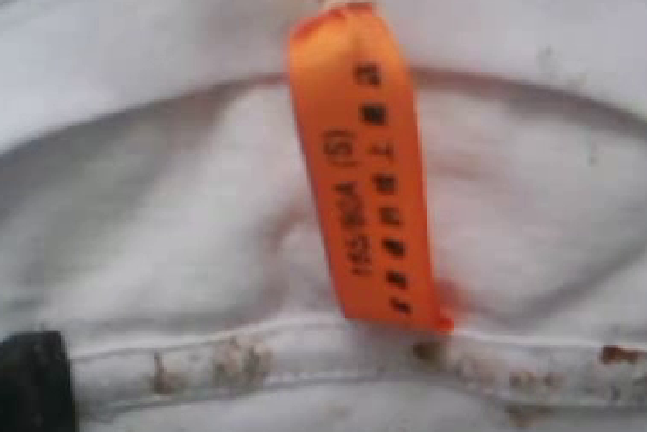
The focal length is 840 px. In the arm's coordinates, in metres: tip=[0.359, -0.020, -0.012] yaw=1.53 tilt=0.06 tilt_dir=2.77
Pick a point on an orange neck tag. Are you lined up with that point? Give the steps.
Orange neck tag: at (362, 168)
Going straight down, the gripper lands at: (406, 380)
Offset right in the image ≈ -0.006 m
Offset up in the image ≈ 0.038 m
Image right, in the arm's axes = (cos(yaw), sin(yaw)) = (cos(1.53), sin(1.53)) = (0.041, 0.999)
Image up, in the arm's axes = (-sin(yaw), cos(yaw)) = (-0.999, 0.041)
Move = offset right × image right + offset up × image up = -0.006 × (0.041, 0.999) + 0.038 × (-0.999, 0.041) = (-0.038, -0.004) m
Goal = tip + move = (0.359, -0.020) + (-0.038, -0.004) = (0.321, -0.024) m
Length of the move = √((-0.038)² + (-0.004)²) = 0.038 m
Lined up (within 0.02 m)? 0.038 ≥ 0.02, so no
